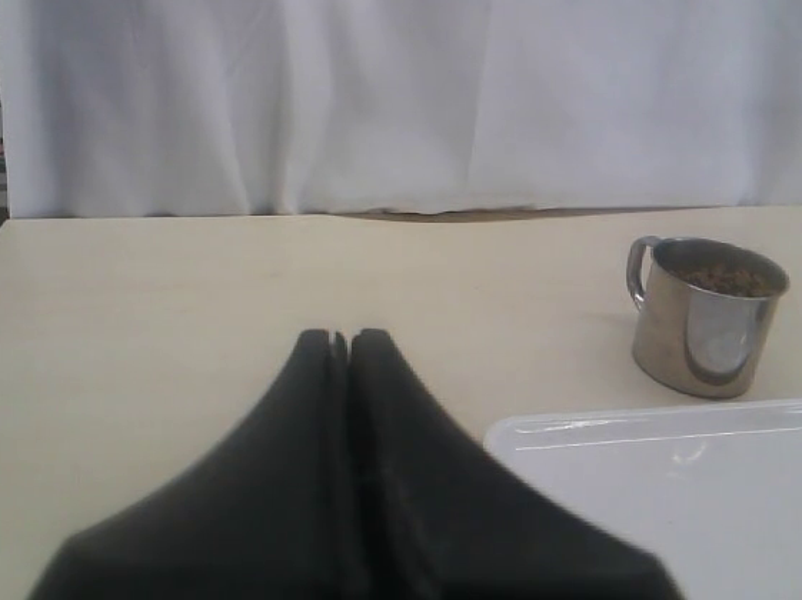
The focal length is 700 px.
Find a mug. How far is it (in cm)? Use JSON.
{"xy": [701, 335], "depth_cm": 44.8}
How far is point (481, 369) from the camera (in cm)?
48.1
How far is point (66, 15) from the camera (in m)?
0.59
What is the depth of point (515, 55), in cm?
64.2
